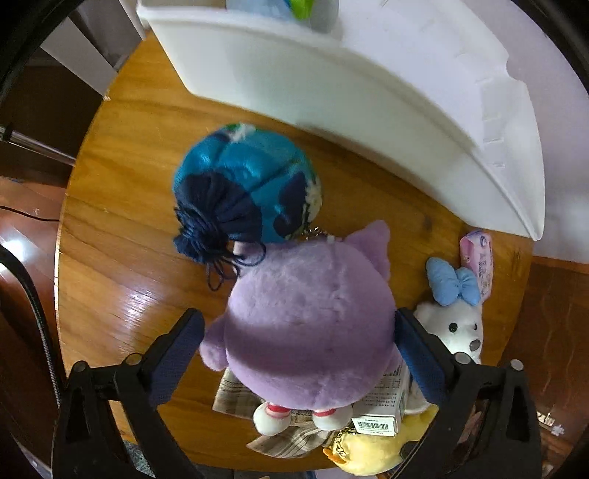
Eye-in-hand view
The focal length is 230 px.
What's the camera depth reading for the round purple plush at (x=309, y=324), in cm? Tell me briefly.
Answer:
Approximately 9.6 centimeters.
Depth reading at the point at (x=346, y=340), in cm? Tell me briefly.
Answer:
Depth: 9.5 centimeters.
